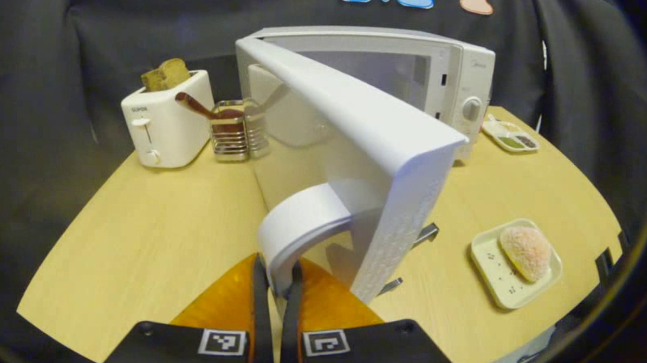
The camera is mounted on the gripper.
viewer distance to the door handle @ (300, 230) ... 102 millimetres
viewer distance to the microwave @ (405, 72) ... 482 millimetres
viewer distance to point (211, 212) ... 397 millimetres
